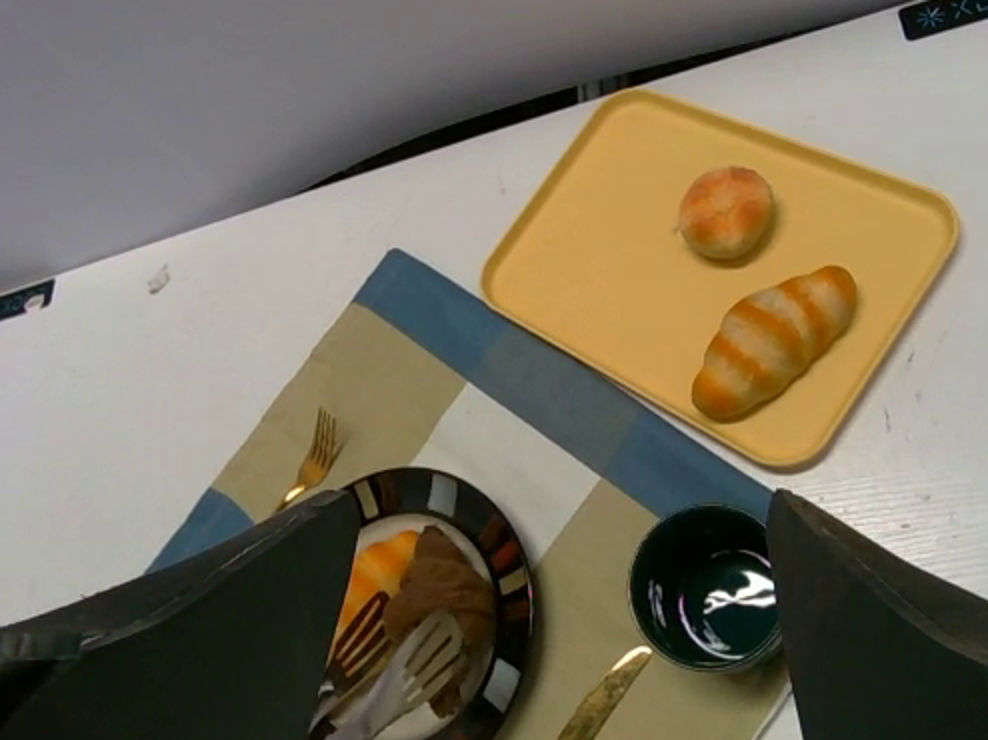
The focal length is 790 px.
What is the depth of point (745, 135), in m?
0.593
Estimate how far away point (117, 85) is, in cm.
64.3
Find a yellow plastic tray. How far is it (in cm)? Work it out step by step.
Pixel: (595, 269)
Endpoints: (640, 392), (788, 140)
Size in pixels = sqrt((788 - 640)**2 + (392 - 140)**2) = 292 px
True size ~ 21.9 cm
Depth = focal length * true size / size in pixels = 790 * 21.9 / 292 = 59.2 cm
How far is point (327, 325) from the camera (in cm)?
68.2
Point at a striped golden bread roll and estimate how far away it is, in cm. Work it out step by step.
Pixel: (781, 329)
Endpoints: (699, 409), (839, 268)
Size in pixels = sqrt((839 - 699)**2 + (409 - 268)**2) = 199 px
True size ~ 12.8 cm
Depth = focal length * true size / size in pixels = 790 * 12.8 / 199 = 50.8 cm
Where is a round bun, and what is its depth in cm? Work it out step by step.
Pixel: (727, 205)
Endpoints: (691, 247), (760, 178)
Size in pixels = sqrt((760 - 691)**2 + (247 - 178)**2) = 98 px
True size ~ 6.8 cm
Depth = focal length * true size / size in pixels = 790 * 6.8 / 98 = 54.8 cm
